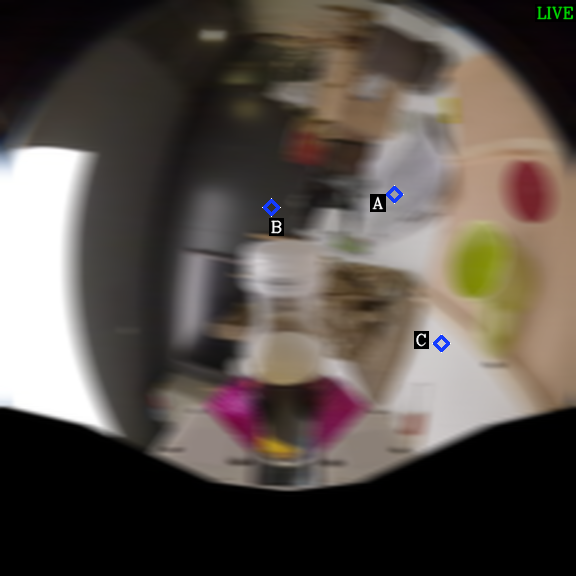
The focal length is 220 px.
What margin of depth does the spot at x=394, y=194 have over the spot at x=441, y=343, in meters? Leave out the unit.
0.26
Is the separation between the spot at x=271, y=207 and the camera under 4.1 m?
Yes
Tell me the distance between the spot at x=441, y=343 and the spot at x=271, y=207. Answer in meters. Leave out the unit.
2.28
